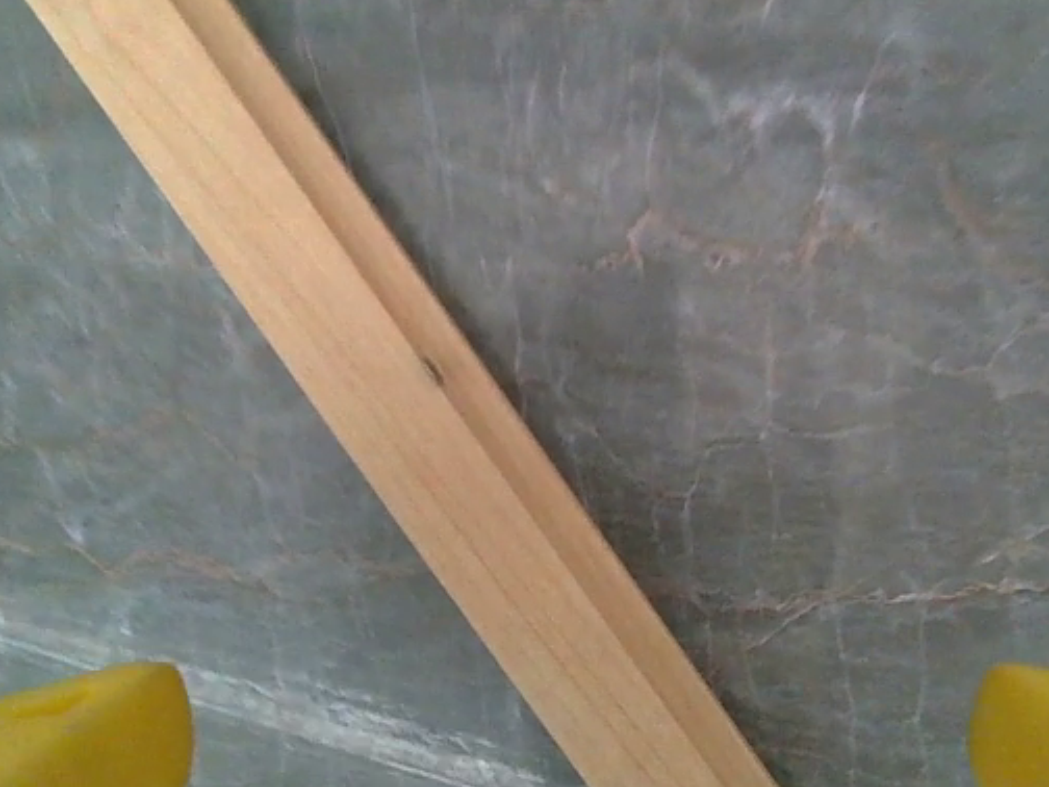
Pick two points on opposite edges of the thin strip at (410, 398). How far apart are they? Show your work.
True size ≈ 2.6 cm
Endpoints: (343, 446), (474, 353)
Apparent size = sqrt((474 - 343)^2 + (446 - 353)^2) = 161 px
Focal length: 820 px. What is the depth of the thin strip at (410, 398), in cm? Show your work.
Depth = focal length * true size / apparent size = 820 * 2.6 / 161 = 13.2 cm
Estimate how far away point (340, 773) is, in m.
0.156
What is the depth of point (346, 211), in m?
0.131
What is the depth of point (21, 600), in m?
0.154
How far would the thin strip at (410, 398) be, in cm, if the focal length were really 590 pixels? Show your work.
Depth = focal length * true size / apparent size = 590 * 2.6 / 161 = 9.5 cm
